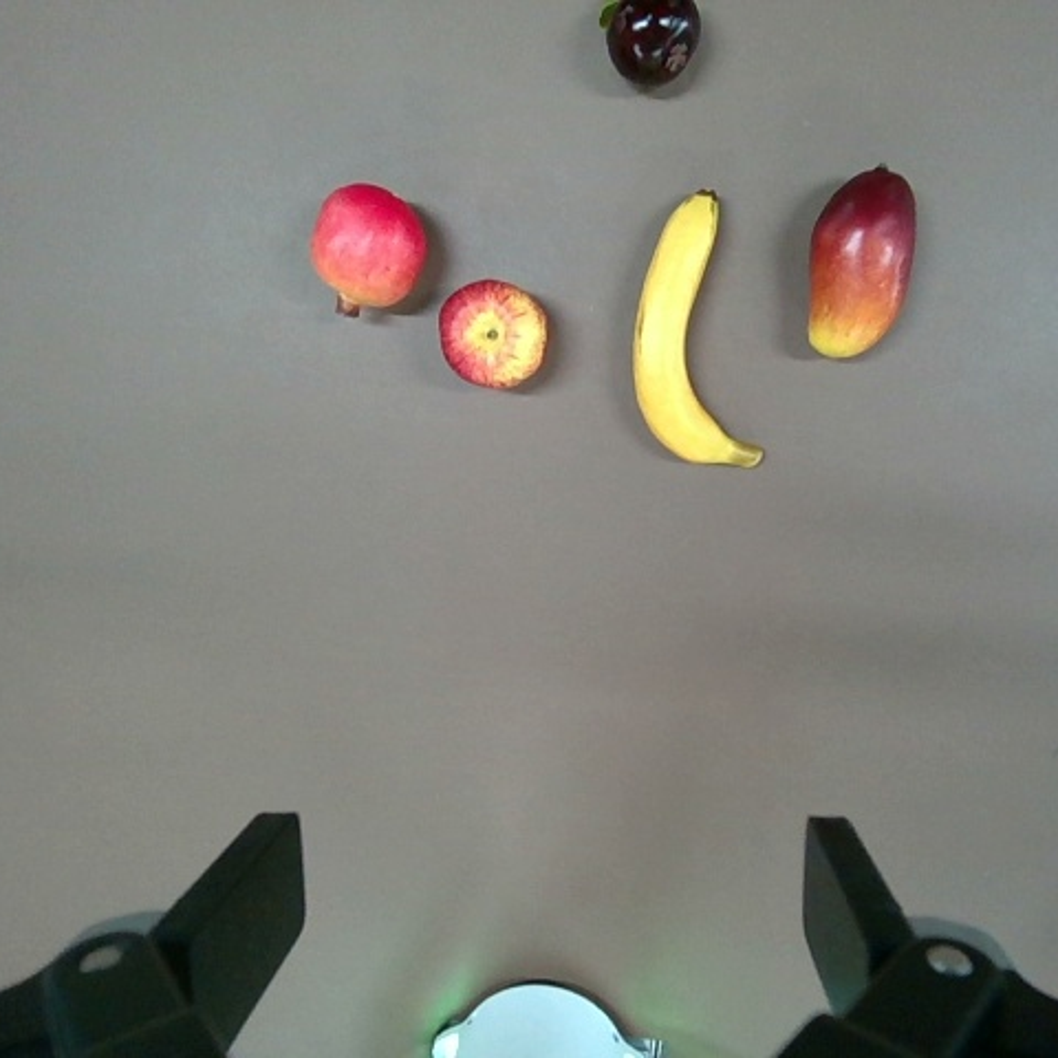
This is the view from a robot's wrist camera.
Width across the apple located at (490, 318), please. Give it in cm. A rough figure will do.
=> roughly 7 centimetres
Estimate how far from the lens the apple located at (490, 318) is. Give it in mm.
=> Approximately 564 millimetres.
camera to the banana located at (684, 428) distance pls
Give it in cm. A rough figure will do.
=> It's about 60 centimetres away.
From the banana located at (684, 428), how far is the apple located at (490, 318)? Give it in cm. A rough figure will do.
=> Close to 15 centimetres.
